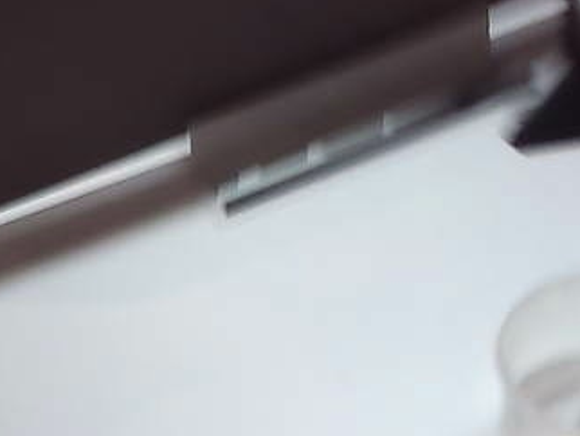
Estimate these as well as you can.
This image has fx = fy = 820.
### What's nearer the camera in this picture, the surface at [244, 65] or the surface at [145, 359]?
the surface at [145, 359]

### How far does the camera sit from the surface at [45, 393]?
65.4 centimeters

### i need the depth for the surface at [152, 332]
69.6 centimeters

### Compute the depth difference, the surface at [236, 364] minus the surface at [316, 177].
-19.1 centimeters

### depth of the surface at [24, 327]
72.4 centimeters

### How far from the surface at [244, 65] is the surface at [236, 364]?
33.5 centimeters

